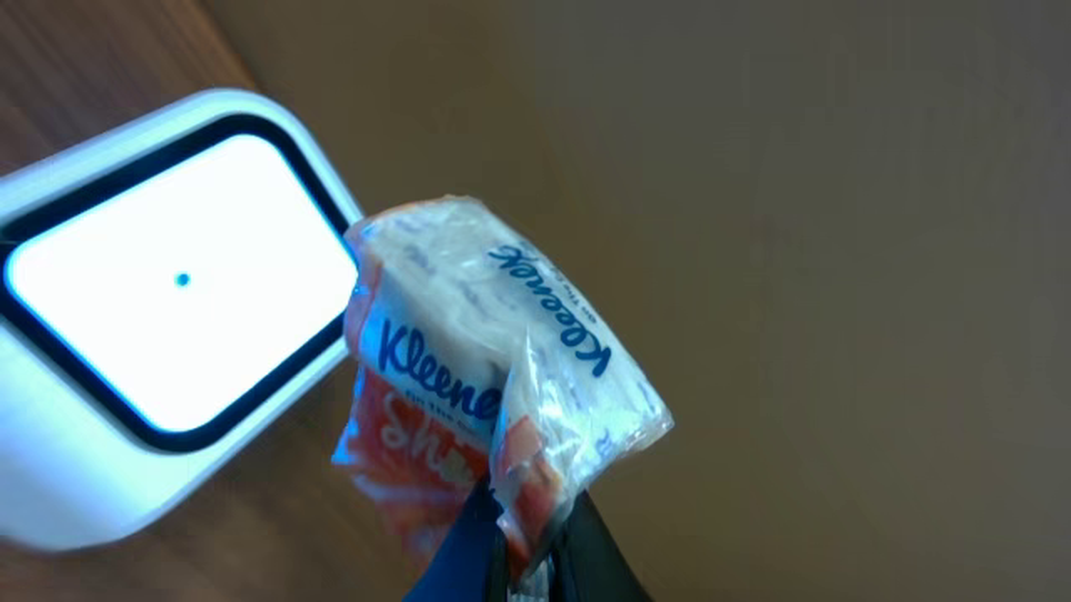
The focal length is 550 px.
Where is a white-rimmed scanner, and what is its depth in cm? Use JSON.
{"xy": [179, 270], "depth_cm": 14.8}
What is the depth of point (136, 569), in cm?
18.9
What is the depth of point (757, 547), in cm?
35.5
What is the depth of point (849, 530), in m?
0.315
